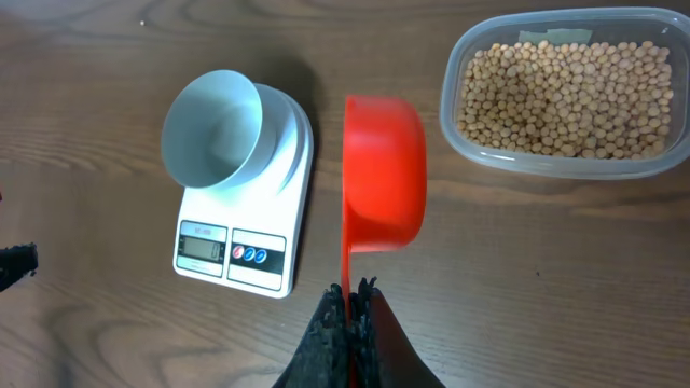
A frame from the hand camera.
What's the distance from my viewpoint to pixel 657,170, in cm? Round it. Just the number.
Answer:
21
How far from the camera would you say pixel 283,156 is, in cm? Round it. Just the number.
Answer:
35
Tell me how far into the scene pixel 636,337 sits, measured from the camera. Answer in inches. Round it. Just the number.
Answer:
10
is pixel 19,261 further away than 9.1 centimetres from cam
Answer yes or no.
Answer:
yes
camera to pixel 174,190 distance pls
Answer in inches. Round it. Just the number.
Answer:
17
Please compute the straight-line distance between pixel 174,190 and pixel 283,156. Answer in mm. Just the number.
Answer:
183
